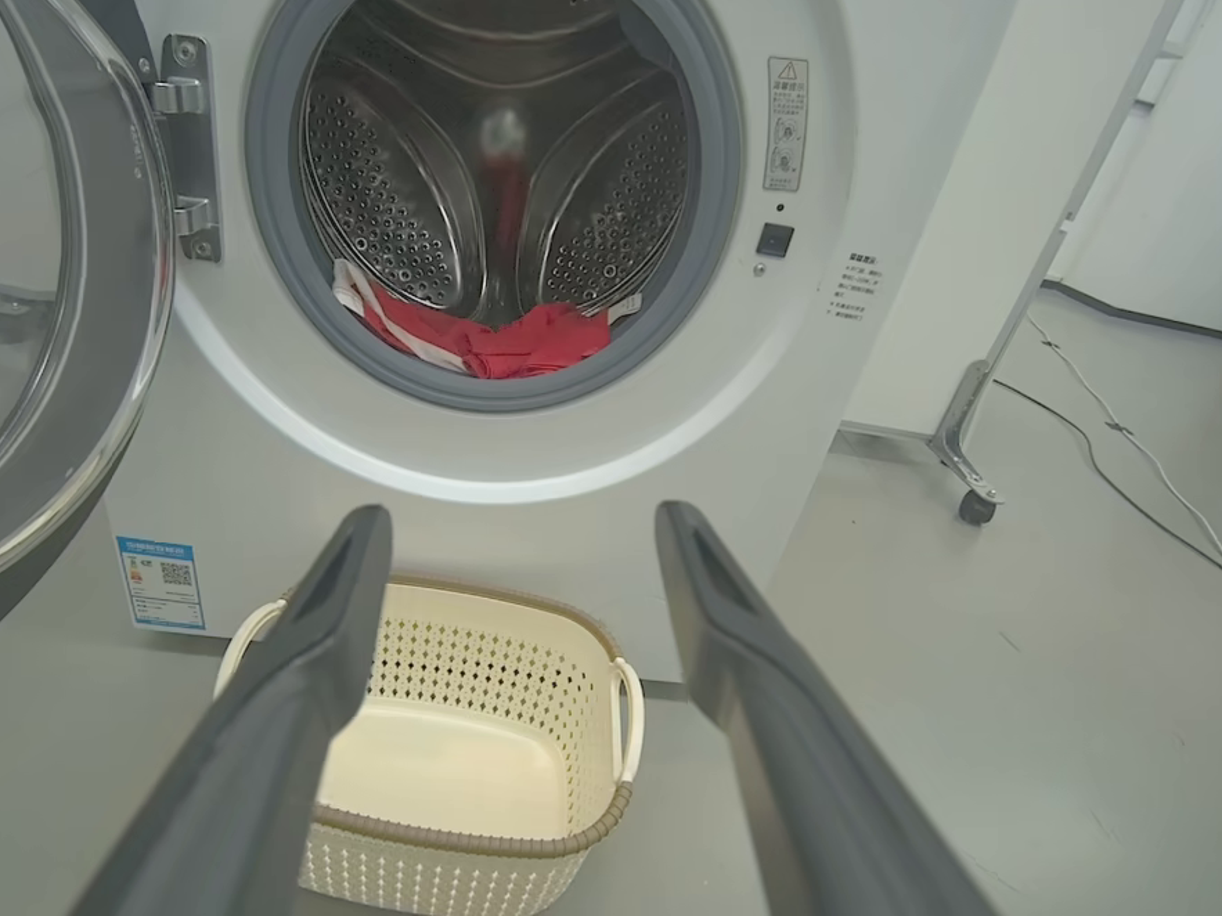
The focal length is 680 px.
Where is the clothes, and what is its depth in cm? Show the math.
Position in the image: (489, 335)
Opposite edges: (346, 308), (595, 354)
Size in pixels = √((595 − 346)² + (354 − 308)²) = 253 px
True size ≈ 19.2 cm
Distance = focal length × true size / size in pixels = 680 × 19.2 / 253 = 51.6 cm
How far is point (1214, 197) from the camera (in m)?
2.310
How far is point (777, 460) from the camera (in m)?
0.539
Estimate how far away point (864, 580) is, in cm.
92.5
